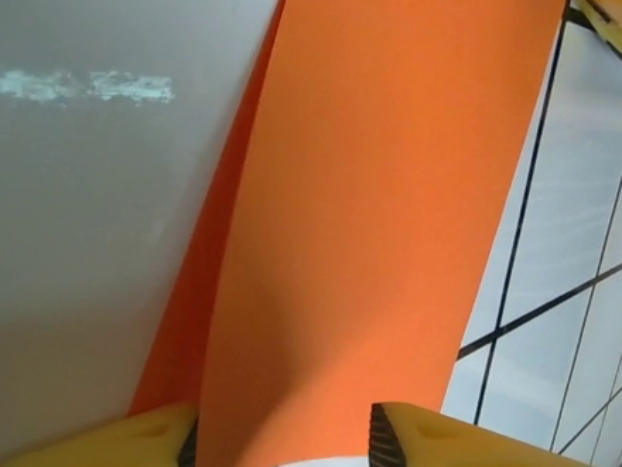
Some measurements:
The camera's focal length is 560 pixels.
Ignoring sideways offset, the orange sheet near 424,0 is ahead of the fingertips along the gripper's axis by 0.05 meters.
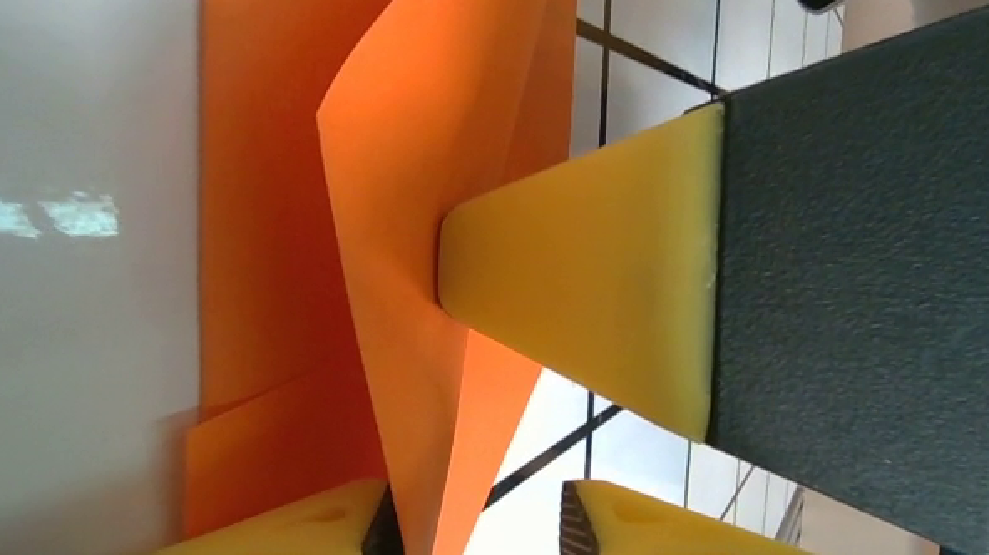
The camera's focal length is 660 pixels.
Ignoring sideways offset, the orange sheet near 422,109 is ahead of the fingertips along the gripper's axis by 0.02 meters.
